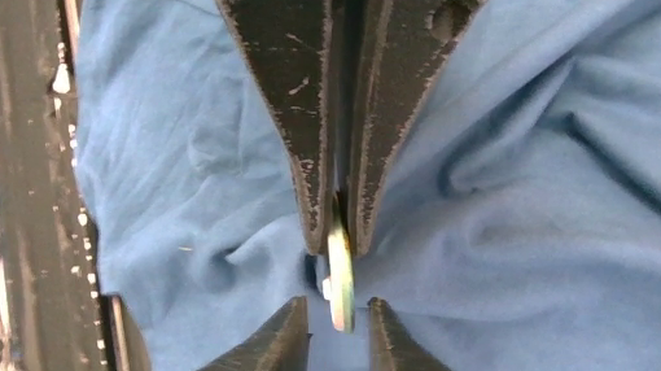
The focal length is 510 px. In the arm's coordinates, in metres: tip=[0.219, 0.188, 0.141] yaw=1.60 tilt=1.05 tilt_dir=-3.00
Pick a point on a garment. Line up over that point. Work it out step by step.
Garment: at (568, 238)
Spot straight below the gripper: (336, 310)
Offset right in the picture ≈ 0.092 m
Offset up in the picture ≈ 0.041 m
Picture right, in the arm's axes = (cos(yaw), sin(yaw)) = (cos(1.60), sin(1.60)) = (-0.029, 1.000)
Picture up, in the arm's axes = (-sin(yaw), cos(yaw)) = (-1.000, -0.029)
Move = offset right × picture right + offset up × picture up = 0.092 × (-0.029, 1.000) + 0.041 × (-1.000, -0.029) = (-0.044, 0.091) m
New position = tip + move = (0.219, 0.188) + (-0.044, 0.091) = (0.175, 0.279) m
Length of the move = √((-0.044)² + 0.091²) = 0.101 m
Lined up before moving (within 0.02 m)? 0.101 ≥ 0.02, so no
